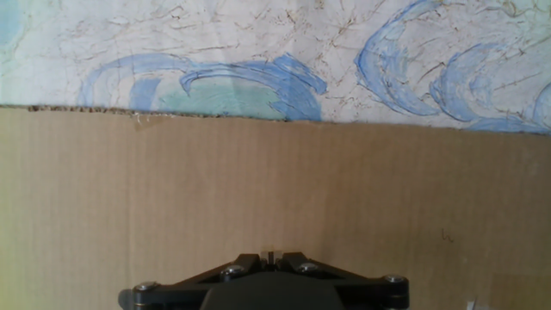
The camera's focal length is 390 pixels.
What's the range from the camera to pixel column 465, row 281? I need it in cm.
About 32.5cm from the camera.
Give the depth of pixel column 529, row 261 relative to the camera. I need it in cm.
Looks like 31.9cm.
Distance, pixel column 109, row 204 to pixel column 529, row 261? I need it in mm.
It's about 354mm.
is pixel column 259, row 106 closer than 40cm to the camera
yes
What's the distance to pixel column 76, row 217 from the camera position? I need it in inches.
Close to 13.4in.
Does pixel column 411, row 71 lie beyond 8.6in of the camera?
yes
